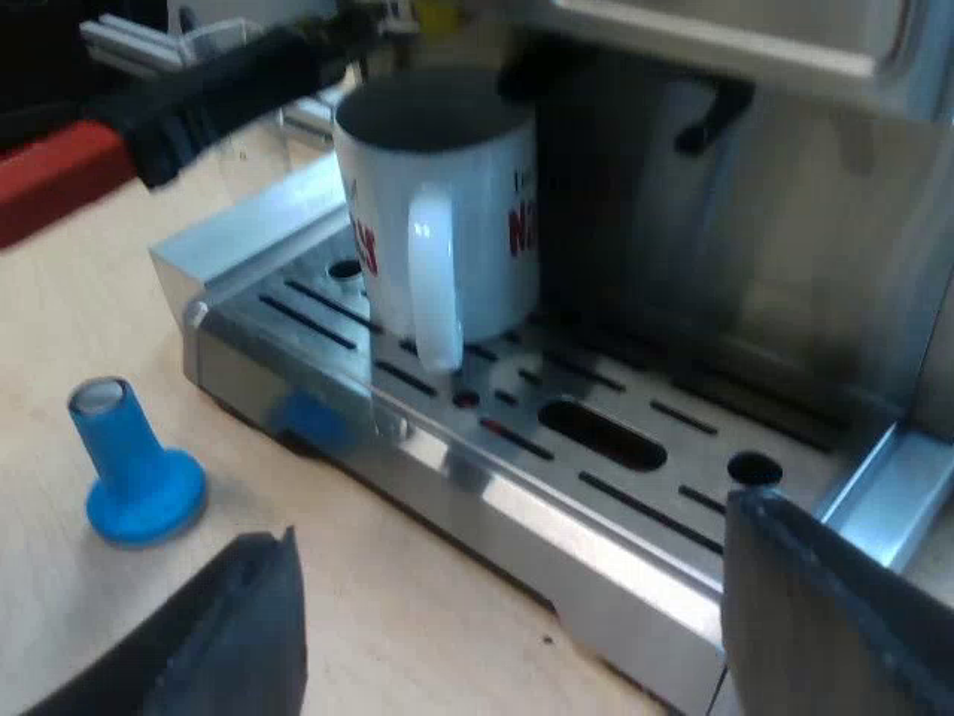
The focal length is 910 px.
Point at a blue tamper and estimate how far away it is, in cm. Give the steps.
Position in the image: (131, 463)
Edge pixels: (126, 380), (154, 543)
Apparent span = sqrt((154 - 126)**2 + (543 - 380)**2) = 165 px
Real span ~ 7.2 cm
Distance from the camera = focal length * real span / apparent span = 910 * 7.2 / 165 = 39.7 cm
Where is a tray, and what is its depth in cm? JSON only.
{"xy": [596, 448], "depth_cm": 35.8}
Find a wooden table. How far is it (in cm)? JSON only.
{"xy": [90, 597], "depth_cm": 37.8}
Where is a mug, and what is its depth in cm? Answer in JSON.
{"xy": [447, 208], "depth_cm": 33.2}
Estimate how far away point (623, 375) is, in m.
0.375
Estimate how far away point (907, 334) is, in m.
0.327
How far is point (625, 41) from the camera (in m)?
0.201
